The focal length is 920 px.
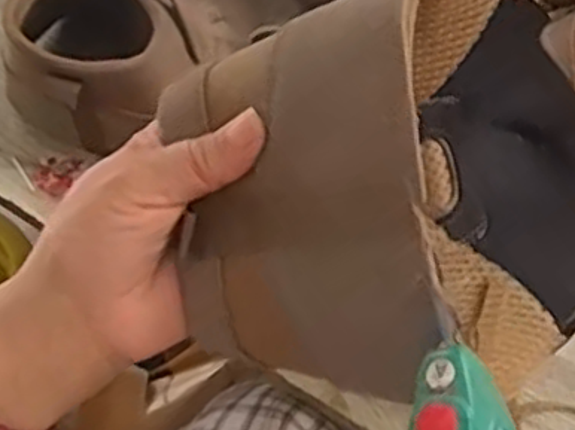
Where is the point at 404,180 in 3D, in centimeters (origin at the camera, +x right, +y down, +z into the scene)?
(3.9, -1.1, 30.4)

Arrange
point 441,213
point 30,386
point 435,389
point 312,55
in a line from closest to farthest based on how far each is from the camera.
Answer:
point 435,389
point 312,55
point 30,386
point 441,213

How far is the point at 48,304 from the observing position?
350 millimetres

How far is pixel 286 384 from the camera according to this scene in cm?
58.2

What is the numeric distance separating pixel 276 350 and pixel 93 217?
0.085 metres

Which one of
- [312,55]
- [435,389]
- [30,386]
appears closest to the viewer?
[435,389]

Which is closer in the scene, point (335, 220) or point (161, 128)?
point (335, 220)

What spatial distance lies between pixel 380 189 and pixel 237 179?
0.060 meters

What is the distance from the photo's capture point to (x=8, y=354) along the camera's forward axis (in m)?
0.359

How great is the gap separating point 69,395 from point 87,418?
0.757m

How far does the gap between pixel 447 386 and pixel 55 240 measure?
0.504 ft

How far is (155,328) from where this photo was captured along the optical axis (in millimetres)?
363

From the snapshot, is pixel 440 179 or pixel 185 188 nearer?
pixel 185 188

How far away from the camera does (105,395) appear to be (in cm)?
110.2

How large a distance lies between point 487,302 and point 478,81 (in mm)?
129

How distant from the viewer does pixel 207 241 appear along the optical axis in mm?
355

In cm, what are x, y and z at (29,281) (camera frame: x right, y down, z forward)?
(-9.7, 2.5, 35.3)

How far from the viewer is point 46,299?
350mm

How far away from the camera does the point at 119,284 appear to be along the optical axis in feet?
1.149

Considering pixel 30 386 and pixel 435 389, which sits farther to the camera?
pixel 30 386

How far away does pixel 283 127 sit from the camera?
0.334 meters

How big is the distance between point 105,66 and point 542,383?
340 millimetres

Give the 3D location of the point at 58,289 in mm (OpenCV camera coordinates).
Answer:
(-85, 27, 348)
